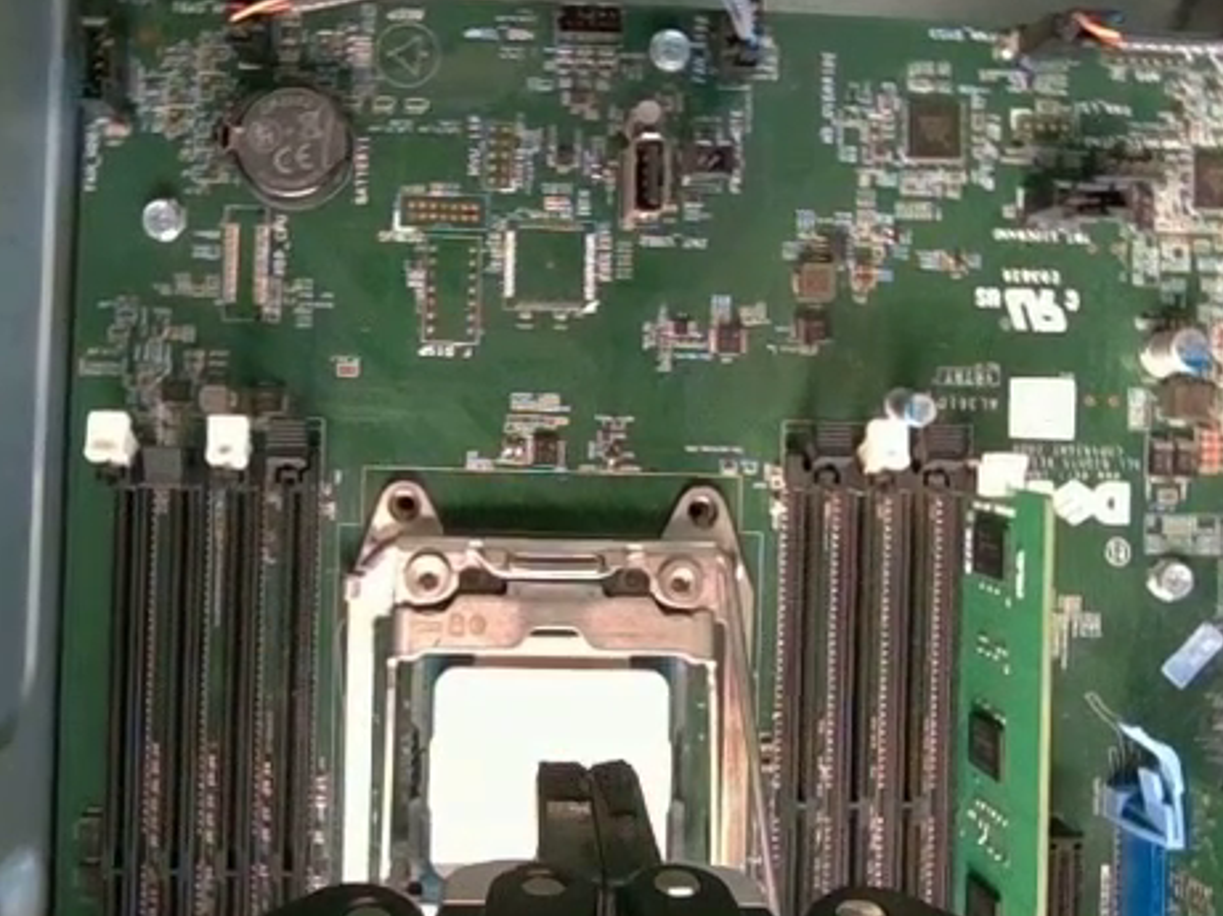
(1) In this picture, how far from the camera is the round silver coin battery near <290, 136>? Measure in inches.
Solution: 7.5 inches
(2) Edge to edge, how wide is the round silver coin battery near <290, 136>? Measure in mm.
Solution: 23 millimetres
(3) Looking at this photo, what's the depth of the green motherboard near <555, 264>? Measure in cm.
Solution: 19.9 centimetres
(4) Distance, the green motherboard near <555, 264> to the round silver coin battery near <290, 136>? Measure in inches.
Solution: 2.1 inches
